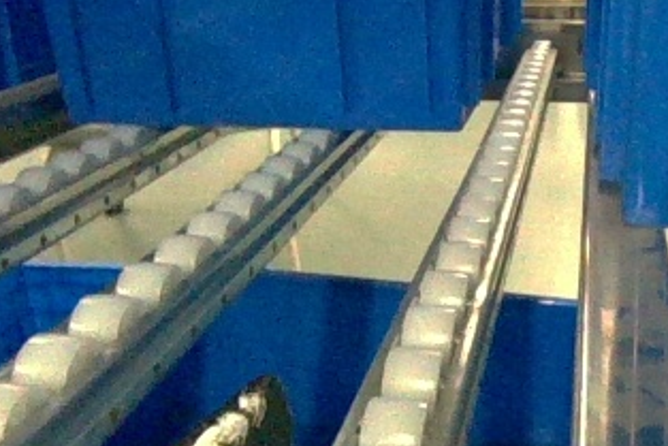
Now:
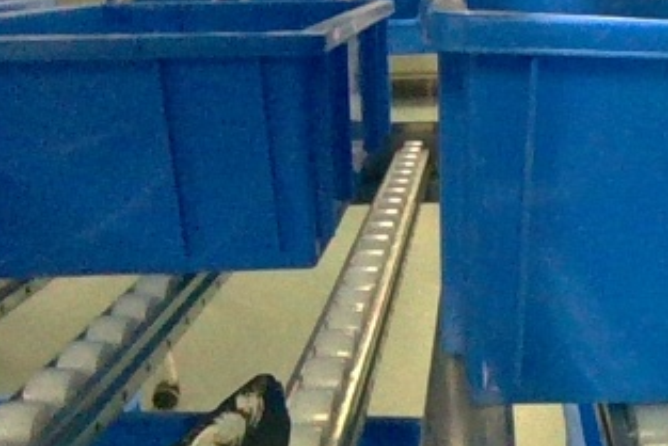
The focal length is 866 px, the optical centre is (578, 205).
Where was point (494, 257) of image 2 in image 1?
[660, 81]
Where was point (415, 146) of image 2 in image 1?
[543, 45]
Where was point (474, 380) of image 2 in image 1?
[630, 201]
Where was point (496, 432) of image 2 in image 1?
[650, 250]
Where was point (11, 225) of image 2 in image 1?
[192, 76]
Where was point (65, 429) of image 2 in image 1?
[249, 243]
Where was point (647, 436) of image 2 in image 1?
out of view
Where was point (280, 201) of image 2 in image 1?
[432, 67]
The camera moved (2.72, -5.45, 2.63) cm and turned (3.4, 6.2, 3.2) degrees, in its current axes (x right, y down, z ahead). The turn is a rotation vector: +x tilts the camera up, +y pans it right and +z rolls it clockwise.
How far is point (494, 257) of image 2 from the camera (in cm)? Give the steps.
Same point in image 1: (660, 81)
Lens distortion: small
Without the rotation = (660, 81) rotated by (-3.4, -6.2, -3.2) degrees = (560, 132)
Parallax in y = 132 - 257 = -125 px
Pixels from centre = 132 - 205 = -73 px
Depth = (focal length * move down - pixels from centre * move ahead) / parallax = (866 * (-5.45) - (-73) * 2.63) / (-125) = (-4719.7 - (-191.99)) / (-125) = -4527.71 / (-125) = 36.2 cm
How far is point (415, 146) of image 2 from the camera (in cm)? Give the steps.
Same point in image 1: (543, 45)
Lens distortion: small
Without the rotation = (543, 45) rotated by (-3.4, -6.2, -3.2) degrees = (442, 101)
Parallax in y = 101 - 146 = -45 px
Pixels from centre = 101 - 205 = -104 px
Depth = (focal length * move down - pixels from centre * move ahead) / parallax = (866 * (-5.45) - (-104) * 2.63) / (-45) = (-4719.7 - (-273.52)) / (-45) = -4446.18 / (-45) = 98.8 cm
